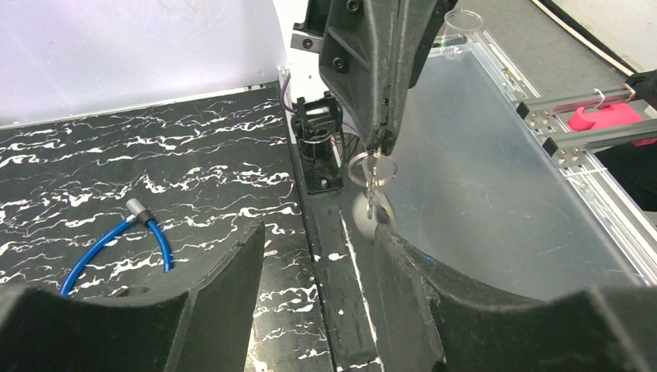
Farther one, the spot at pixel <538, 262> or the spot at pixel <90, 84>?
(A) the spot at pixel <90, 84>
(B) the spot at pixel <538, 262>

(A) the spot at pixel <90, 84>

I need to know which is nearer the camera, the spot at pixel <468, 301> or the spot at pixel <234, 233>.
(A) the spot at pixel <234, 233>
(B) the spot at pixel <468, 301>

(B) the spot at pixel <468, 301>

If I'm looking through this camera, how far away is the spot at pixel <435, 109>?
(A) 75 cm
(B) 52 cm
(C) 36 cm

(A) 75 cm

